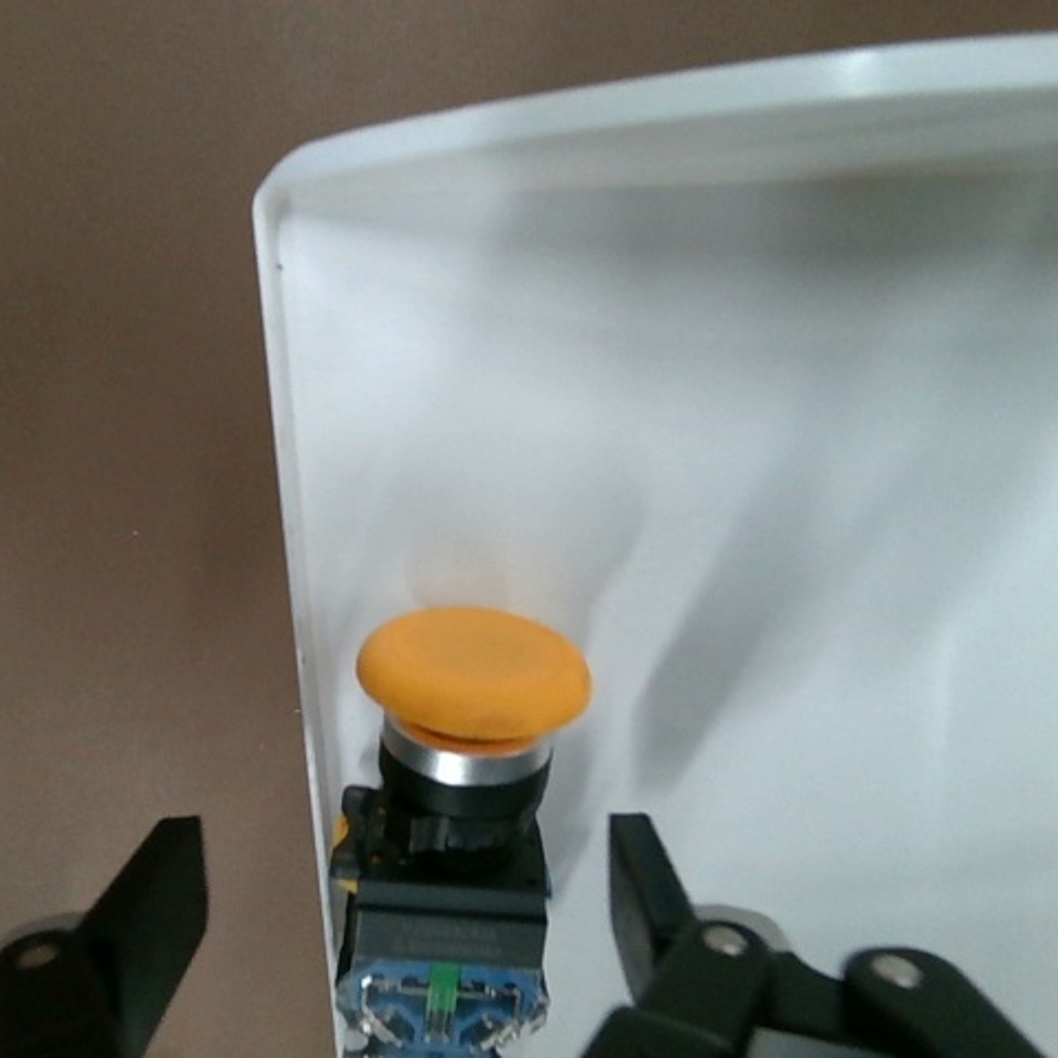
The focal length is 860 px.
(1) Give the depth of the yellow-capped button at (468, 673) relative to the camera. In inches, please. Just the number.
Solution: 5.4
(2) Give an estimate of the overall length of the yellow-capped button at (468, 673). In inches, please. Just the number.
Solution: 1.5
